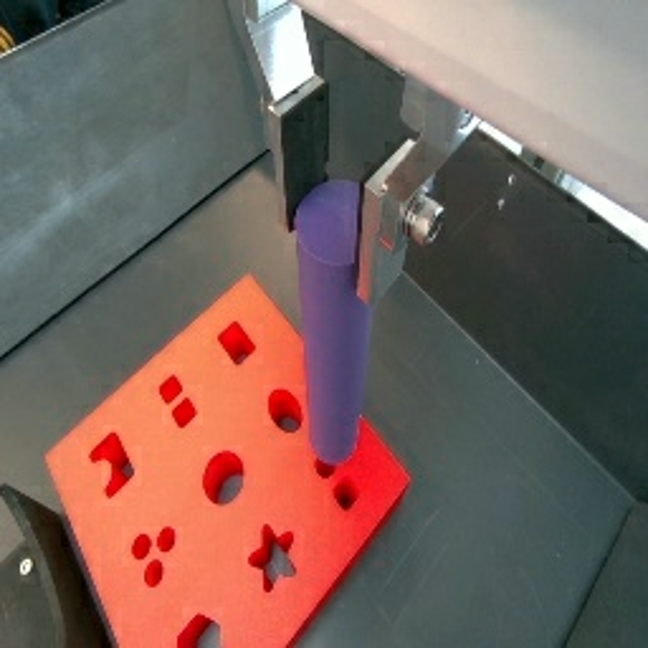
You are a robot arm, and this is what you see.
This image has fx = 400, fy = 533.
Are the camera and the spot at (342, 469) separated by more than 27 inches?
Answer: no
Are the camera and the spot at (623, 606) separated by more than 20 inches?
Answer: no
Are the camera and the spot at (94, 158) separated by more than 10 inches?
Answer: yes
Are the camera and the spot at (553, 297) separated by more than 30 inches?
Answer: no
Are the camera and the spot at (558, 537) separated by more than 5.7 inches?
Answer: yes
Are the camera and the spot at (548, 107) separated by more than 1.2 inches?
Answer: yes
